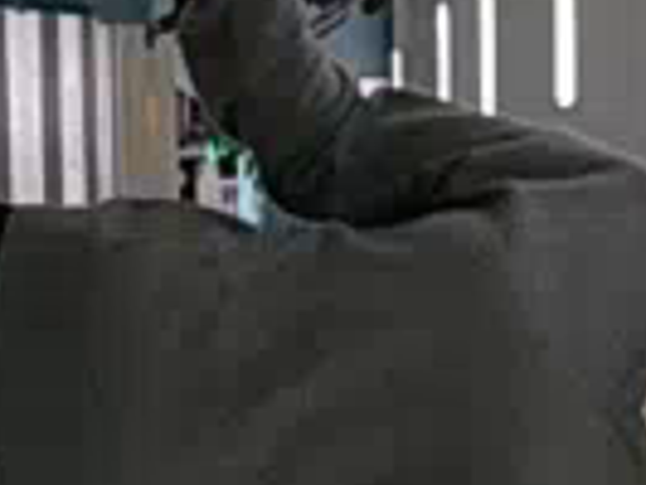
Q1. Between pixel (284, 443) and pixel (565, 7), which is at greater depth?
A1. Pixel (565, 7).

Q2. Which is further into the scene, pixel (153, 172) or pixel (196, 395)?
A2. Pixel (153, 172).

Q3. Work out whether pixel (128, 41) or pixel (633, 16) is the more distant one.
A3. Pixel (128, 41).

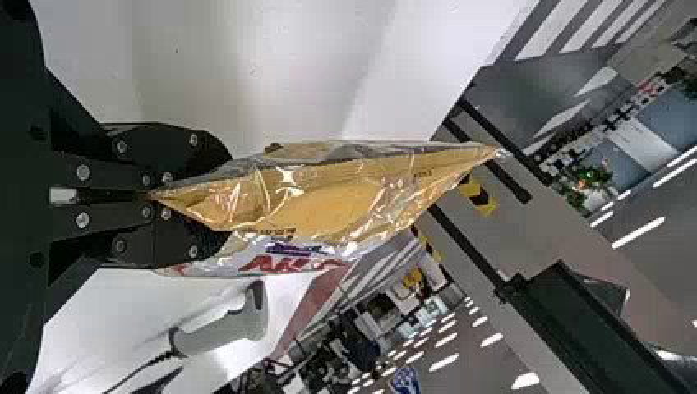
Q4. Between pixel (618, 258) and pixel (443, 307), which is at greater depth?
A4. Pixel (443, 307).

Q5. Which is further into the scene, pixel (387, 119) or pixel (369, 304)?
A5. Pixel (369, 304).

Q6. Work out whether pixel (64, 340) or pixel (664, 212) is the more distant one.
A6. Pixel (664, 212).

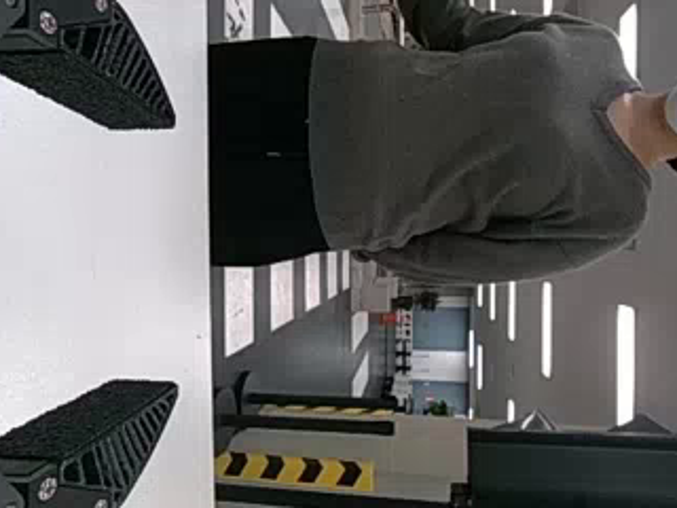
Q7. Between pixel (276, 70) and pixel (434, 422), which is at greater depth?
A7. Pixel (434, 422).

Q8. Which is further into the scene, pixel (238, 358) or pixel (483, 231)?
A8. Pixel (238, 358).

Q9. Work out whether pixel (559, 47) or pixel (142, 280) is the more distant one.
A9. Pixel (559, 47).

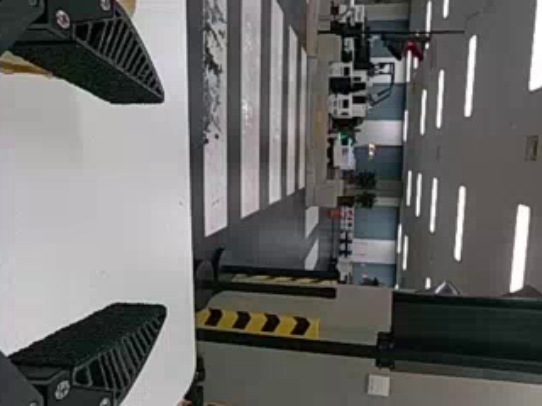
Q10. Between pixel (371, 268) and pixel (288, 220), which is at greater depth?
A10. Pixel (371, 268).

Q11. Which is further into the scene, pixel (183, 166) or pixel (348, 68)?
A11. Pixel (348, 68).

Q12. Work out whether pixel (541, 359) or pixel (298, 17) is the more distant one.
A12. Pixel (298, 17).

